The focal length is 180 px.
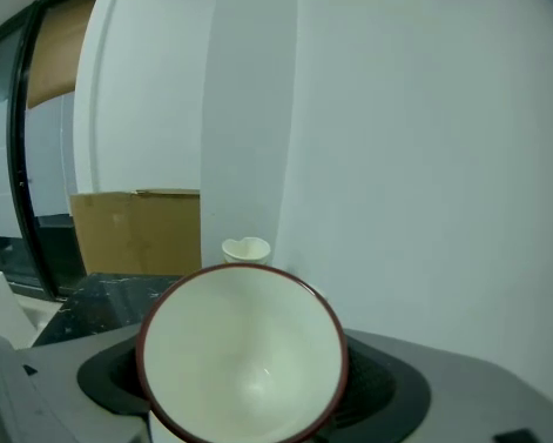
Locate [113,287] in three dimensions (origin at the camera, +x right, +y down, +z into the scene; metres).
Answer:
(-0.374, 0.146, 0.289)

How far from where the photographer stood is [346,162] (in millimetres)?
240

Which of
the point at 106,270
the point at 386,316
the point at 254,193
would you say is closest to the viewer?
the point at 386,316

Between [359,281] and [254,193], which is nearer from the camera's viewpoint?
[359,281]

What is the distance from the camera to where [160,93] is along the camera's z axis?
523 mm

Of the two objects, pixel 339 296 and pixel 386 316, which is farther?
pixel 339 296

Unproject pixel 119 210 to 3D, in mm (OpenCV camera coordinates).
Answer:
(-646, -60, 569)

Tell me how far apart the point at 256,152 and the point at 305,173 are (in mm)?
131

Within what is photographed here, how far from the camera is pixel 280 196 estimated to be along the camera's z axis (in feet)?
1.469

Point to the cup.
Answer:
(242, 356)

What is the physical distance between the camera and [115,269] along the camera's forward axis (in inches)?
24.30

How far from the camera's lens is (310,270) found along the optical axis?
1.051 feet

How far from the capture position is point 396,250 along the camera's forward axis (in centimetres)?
16.8

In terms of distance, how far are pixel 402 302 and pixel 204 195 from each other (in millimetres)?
406

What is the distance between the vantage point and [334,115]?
0.259m

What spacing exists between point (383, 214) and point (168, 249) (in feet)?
2.567

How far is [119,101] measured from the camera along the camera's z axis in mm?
471

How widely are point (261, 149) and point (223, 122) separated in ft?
0.338
